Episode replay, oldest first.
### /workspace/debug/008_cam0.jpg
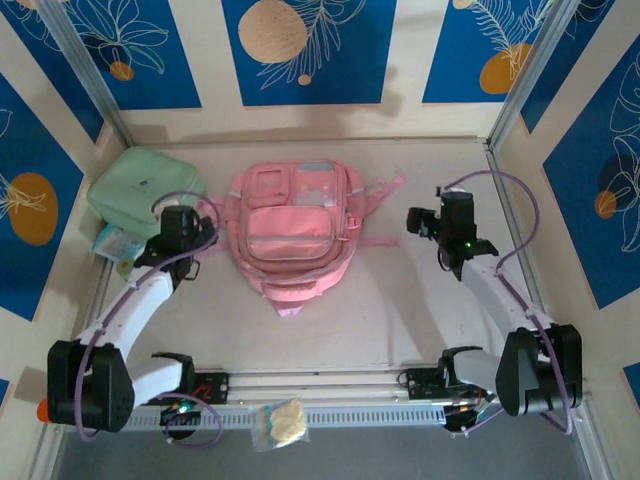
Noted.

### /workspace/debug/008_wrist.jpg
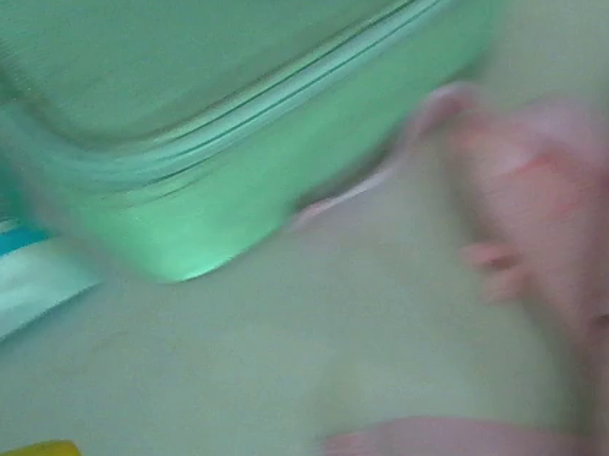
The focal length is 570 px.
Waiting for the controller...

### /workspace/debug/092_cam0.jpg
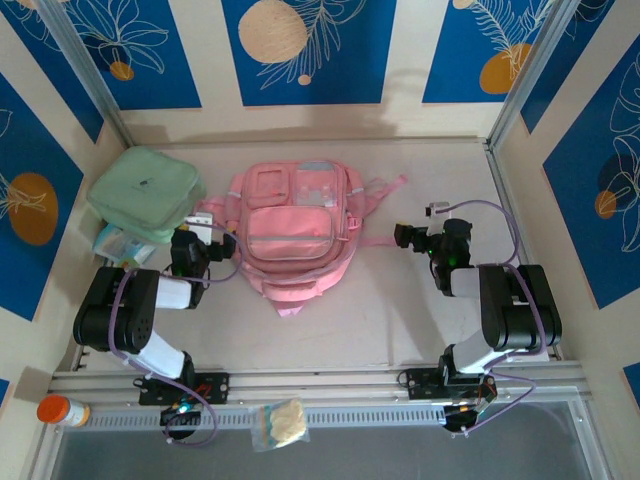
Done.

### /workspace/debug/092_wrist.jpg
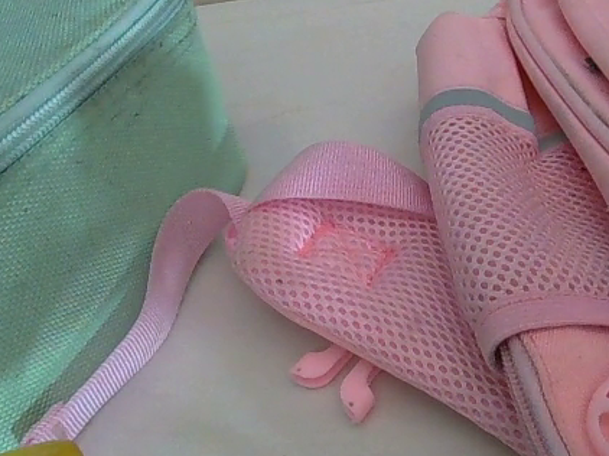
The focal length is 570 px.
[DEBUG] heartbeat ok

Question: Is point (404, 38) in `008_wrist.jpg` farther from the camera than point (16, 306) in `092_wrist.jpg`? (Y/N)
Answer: Y

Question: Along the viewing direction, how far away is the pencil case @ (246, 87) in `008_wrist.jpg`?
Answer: 0.181m

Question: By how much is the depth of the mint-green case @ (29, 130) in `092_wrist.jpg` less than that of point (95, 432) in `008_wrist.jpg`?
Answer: 0.071m

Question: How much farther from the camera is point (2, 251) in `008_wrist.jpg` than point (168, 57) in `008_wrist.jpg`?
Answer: 0.052m

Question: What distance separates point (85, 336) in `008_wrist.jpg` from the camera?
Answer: 0.239m

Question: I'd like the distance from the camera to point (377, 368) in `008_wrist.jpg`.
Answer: 0.228m

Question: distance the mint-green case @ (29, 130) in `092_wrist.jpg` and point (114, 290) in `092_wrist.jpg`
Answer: 0.057m

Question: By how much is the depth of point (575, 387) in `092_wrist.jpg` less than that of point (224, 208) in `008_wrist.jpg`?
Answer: 0.097m

